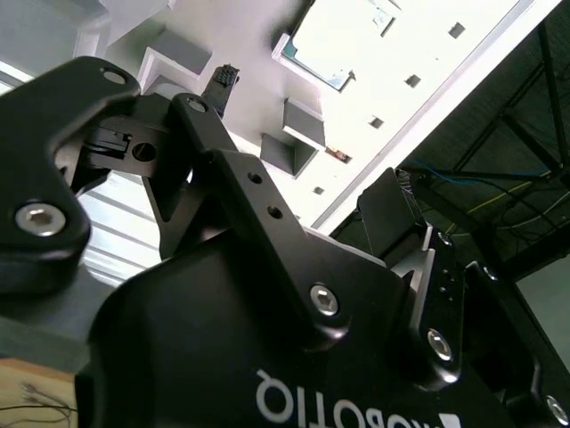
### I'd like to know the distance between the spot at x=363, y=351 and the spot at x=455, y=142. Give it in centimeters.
approx 122.3 cm

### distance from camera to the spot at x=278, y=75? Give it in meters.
Somewhere near 0.249 m.

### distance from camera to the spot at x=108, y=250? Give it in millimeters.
It's about 376 mm away.

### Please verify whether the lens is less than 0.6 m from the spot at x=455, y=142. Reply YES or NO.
NO

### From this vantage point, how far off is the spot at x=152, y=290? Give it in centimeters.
It's 6.3 cm away.

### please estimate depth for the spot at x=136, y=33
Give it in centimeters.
23.0 cm from the camera.

